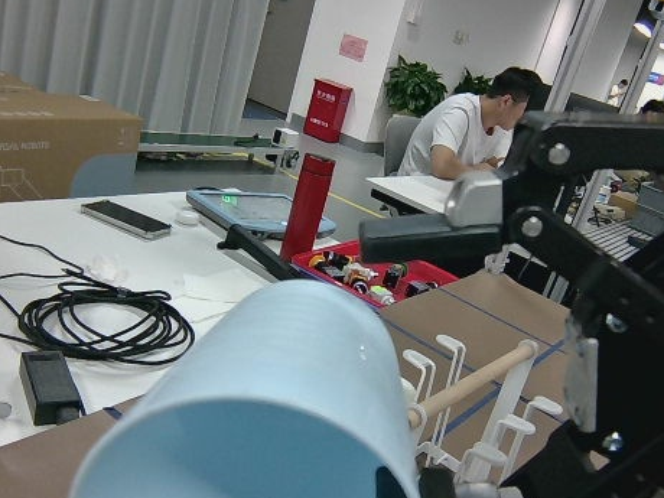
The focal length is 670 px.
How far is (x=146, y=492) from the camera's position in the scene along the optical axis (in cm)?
16.3

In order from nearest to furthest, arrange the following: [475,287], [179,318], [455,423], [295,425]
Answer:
[295,425]
[455,423]
[179,318]
[475,287]

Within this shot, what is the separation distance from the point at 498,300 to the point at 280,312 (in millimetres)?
1147

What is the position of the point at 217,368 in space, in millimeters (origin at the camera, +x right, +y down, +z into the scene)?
(-25, 26, 147)

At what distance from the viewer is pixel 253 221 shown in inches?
56.87

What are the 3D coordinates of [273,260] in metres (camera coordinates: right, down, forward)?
(-0.111, 0.022, 1.287)

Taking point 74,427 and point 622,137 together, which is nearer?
point 622,137

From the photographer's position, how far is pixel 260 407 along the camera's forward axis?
19.2 cm

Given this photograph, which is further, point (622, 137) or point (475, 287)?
point (475, 287)

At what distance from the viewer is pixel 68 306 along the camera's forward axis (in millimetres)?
971

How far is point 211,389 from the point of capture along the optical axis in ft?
0.451

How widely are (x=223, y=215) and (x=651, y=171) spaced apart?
1297mm

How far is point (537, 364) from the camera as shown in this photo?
3.428 feet

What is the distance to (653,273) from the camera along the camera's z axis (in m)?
0.180

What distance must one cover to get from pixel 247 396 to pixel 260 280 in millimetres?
1125

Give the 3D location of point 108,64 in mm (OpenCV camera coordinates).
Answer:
(-1278, -1061, 3966)

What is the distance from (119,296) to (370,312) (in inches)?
35.05

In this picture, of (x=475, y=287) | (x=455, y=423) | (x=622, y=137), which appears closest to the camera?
(x=622, y=137)

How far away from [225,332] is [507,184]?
3.21 inches

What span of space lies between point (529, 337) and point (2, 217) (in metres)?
0.947

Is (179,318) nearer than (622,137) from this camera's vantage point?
No

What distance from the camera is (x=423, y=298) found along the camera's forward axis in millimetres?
1183

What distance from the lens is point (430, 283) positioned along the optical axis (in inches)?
54.71
